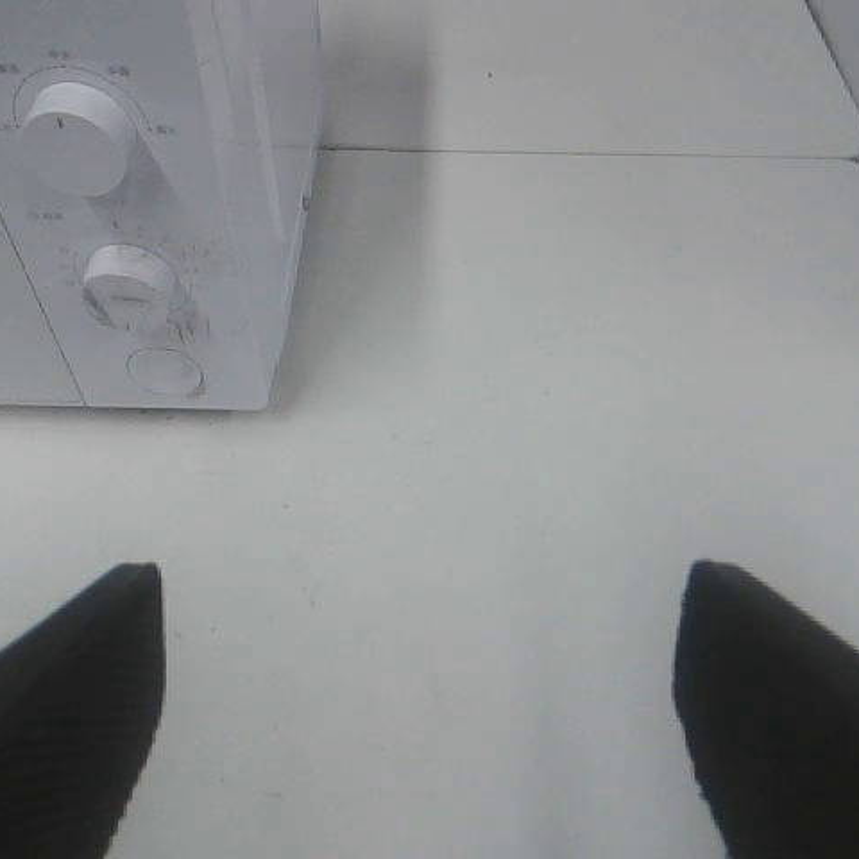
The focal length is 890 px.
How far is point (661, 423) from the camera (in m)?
0.47
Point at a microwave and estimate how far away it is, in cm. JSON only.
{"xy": [85, 170], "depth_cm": 32.1}
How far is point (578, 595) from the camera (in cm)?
40.9
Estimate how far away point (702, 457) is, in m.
0.46
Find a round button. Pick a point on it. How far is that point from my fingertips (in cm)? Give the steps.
Where the fingertips would meet: pixel (425, 627), depth ≈ 12.0 cm
Round button: pixel (76, 135), depth ≈ 31.0 cm
Ahead = object depth - fingertip depth = 31.0 - 12.0 = 19.0 cm
Right of the fingertips ≈ -12.0 cm
Down from the fingertips ≈ -12.1 cm
Straight-line distance = sqrt(ahead^2 + right^2 + down^2) = sqrt(19.0^2 + (-12.0)^2 + (-12.1)^2) = 25.5 cm
